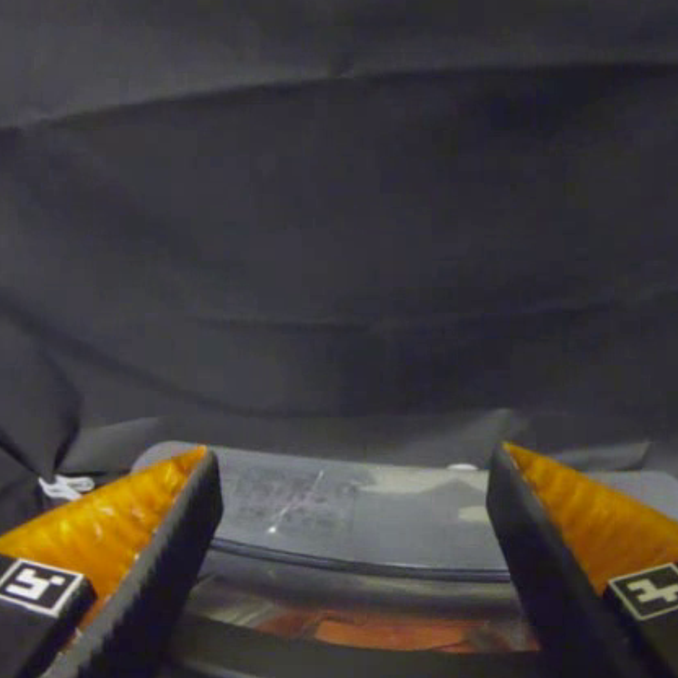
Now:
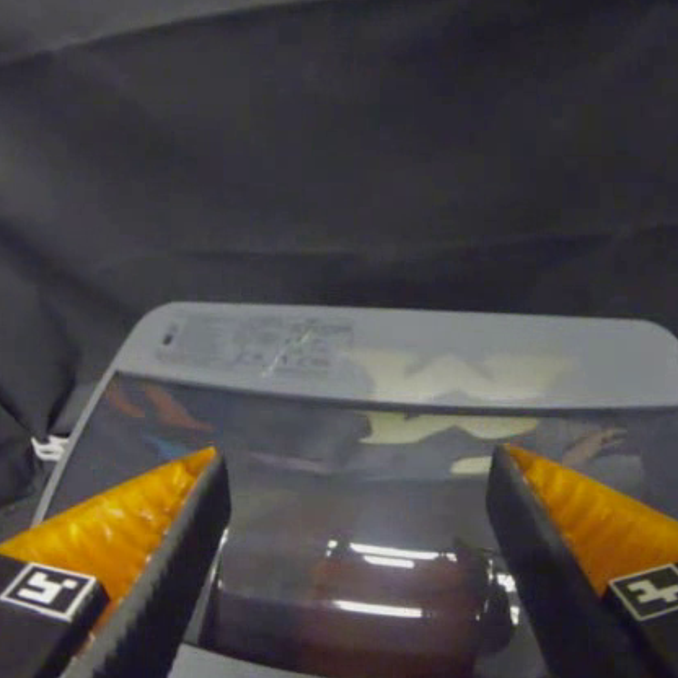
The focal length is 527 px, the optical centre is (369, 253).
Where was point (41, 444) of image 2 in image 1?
[49, 483]
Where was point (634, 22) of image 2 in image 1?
[674, 95]
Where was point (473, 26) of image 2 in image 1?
[492, 105]
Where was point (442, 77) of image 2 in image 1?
[455, 160]
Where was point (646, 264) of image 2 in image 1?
[660, 327]
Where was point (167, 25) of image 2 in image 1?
[139, 102]
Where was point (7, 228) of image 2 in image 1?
out of view
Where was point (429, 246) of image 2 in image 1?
[437, 319]
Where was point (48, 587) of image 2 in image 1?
on the gripper
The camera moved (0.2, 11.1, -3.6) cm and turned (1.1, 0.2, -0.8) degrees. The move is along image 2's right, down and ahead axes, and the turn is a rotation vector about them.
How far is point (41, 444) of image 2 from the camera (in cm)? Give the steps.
Match in image 1: (49, 483)
Lens distortion: too large to triangulate
Depth ≈ 91.4 cm
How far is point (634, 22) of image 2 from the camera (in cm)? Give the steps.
Match in image 1: (674, 95)
Lens distortion: too large to triangulate
Depth ≈ 40.0 cm
